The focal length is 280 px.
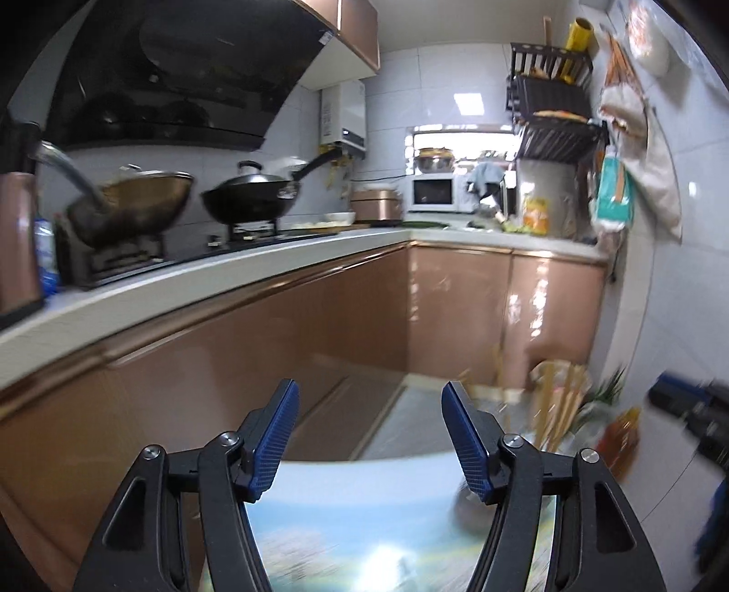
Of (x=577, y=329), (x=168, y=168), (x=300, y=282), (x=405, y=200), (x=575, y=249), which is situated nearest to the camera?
(x=300, y=282)

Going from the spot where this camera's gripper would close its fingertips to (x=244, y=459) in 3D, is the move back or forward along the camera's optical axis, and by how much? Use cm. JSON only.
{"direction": "back", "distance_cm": 6.2}

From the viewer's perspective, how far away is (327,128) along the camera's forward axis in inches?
51.62

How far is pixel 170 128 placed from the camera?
1.865ft

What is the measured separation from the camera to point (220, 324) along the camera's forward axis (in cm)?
37.9

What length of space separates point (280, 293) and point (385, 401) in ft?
2.684

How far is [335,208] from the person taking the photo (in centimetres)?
163.5

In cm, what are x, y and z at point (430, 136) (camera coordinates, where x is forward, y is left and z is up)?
(159.1, -40.1, 116.2)

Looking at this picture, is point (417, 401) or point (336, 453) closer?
point (336, 453)

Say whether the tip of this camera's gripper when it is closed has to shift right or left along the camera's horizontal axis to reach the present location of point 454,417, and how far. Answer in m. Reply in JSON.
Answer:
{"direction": "right", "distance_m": 0.032}

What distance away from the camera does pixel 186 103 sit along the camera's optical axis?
544 mm

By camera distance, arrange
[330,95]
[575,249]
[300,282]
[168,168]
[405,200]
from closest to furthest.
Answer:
[300,282], [168,168], [575,249], [330,95], [405,200]

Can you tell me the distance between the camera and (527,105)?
0.838 m

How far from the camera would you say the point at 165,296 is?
0.282m

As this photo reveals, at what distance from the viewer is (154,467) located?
53mm

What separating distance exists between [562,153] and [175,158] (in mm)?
1741

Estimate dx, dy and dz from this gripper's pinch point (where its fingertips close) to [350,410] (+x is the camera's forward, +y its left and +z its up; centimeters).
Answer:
(70.8, 6.1, -27.7)

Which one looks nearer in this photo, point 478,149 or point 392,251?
point 392,251

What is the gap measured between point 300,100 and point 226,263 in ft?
4.340

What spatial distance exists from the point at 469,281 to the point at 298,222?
880 millimetres

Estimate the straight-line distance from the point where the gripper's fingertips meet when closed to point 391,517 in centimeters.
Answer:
33.8

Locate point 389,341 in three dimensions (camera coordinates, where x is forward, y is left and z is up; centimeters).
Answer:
(110.6, -7.7, -12.3)

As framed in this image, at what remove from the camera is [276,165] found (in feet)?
3.731

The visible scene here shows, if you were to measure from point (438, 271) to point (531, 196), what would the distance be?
2.729ft

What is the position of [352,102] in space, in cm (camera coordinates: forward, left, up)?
(133.4, 10.6, 123.2)

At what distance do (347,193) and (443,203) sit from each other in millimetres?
617

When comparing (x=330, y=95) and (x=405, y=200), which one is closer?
(x=330, y=95)
